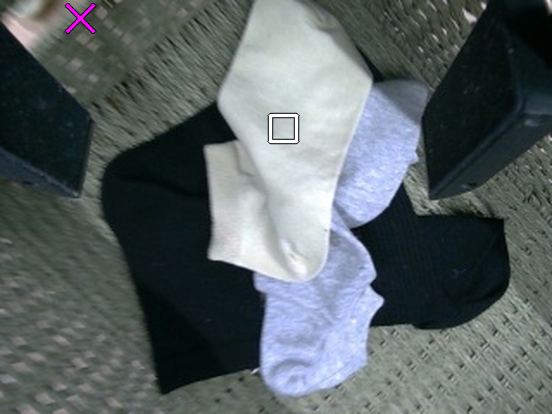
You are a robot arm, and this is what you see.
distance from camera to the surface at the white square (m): 0.201
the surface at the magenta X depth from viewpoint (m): 0.157
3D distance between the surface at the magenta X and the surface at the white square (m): 0.102
